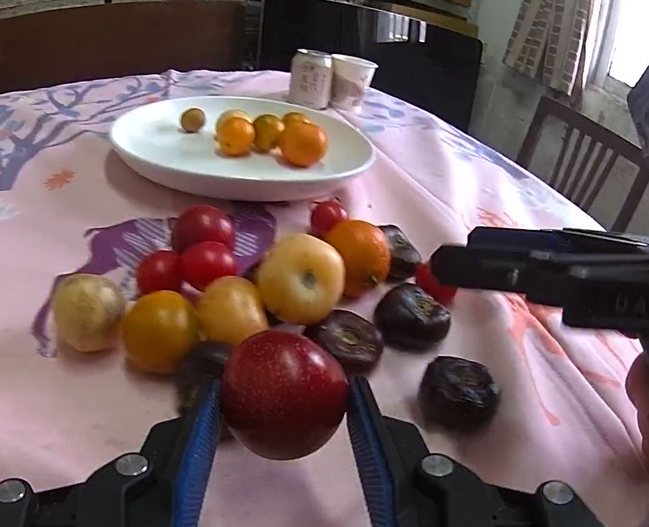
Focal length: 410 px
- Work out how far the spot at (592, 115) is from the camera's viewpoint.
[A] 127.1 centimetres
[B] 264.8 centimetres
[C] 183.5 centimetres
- A
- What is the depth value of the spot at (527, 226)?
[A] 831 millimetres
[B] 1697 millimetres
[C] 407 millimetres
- C
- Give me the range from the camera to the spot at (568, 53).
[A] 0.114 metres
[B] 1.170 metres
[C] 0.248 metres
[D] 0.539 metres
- B
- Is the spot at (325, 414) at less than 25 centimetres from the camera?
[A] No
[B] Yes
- B
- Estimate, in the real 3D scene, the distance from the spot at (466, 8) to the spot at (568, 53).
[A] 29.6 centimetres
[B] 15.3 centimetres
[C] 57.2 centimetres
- C
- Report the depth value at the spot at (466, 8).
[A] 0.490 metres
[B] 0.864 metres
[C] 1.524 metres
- C
